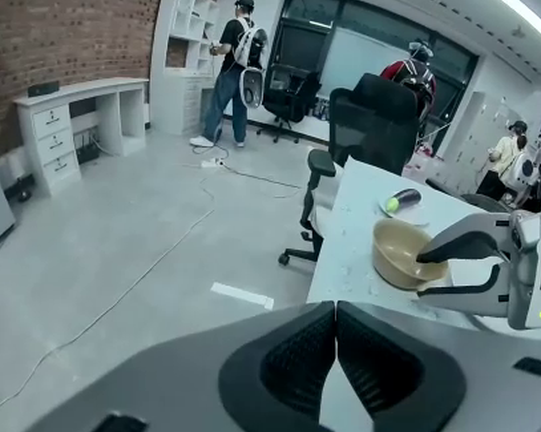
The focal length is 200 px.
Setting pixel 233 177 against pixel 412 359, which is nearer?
pixel 412 359

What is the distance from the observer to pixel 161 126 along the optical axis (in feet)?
8.532

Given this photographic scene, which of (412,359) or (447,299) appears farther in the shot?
(447,299)

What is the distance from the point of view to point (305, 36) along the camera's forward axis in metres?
2.627

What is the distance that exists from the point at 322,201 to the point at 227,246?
2.477 feet

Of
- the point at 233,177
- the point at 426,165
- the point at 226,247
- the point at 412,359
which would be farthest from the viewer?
the point at 426,165

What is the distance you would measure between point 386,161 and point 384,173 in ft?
1.440

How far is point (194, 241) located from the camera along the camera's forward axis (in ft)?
4.179

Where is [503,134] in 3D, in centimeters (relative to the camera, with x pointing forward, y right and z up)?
(160.1, 348.1, 126.7)

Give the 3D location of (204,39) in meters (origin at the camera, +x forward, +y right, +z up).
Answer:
(2.485, -1.181, 2.571)

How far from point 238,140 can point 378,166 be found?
1930 mm

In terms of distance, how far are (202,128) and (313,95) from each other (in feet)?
5.710

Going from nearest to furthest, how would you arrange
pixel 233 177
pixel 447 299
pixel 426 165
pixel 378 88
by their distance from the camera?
pixel 447 299, pixel 378 88, pixel 233 177, pixel 426 165

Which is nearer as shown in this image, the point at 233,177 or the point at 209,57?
the point at 233,177

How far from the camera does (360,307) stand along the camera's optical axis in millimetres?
94

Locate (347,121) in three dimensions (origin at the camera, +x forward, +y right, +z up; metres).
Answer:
(0.850, 0.349, 0.458)

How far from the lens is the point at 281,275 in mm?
1154

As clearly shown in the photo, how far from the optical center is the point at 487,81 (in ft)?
5.092

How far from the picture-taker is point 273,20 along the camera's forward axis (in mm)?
2441

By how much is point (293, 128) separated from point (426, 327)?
3471 millimetres

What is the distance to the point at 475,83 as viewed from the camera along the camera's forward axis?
169.4 cm

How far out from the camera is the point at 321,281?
0.227 meters

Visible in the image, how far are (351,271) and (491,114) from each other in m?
3.656
